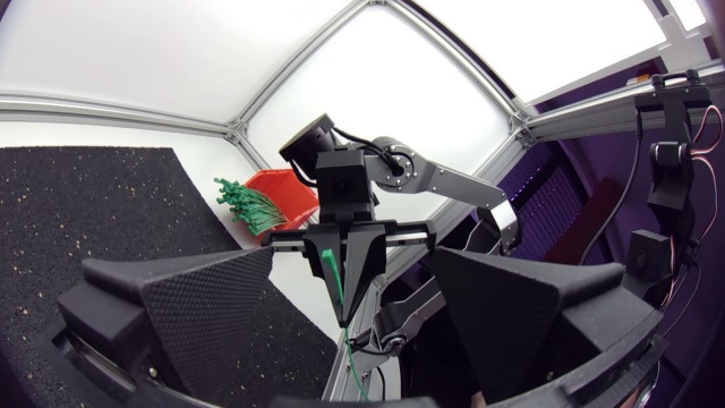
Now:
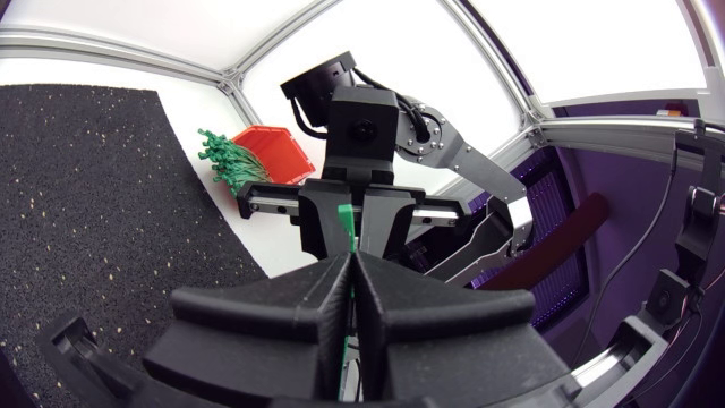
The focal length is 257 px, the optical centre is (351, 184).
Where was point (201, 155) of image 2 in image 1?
[219, 200]
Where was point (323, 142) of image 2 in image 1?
hidden
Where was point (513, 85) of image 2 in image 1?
[495, 93]
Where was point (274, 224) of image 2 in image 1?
[291, 256]
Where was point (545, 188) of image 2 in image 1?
[556, 184]
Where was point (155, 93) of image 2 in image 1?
[171, 150]
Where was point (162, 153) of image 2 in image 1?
[185, 201]
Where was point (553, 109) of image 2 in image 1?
[535, 106]
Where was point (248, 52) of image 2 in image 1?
[248, 103]
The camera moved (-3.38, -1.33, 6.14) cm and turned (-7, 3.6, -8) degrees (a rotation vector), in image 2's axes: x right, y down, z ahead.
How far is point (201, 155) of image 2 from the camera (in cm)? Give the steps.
In image 1: (219, 200)
Lens distortion: too large to triangulate
Estimated depth ≈ 38.0 cm
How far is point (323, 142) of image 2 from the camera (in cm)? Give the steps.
In image 1: hidden, so can't triangulate
Estimated depth ≈ 77.4 cm
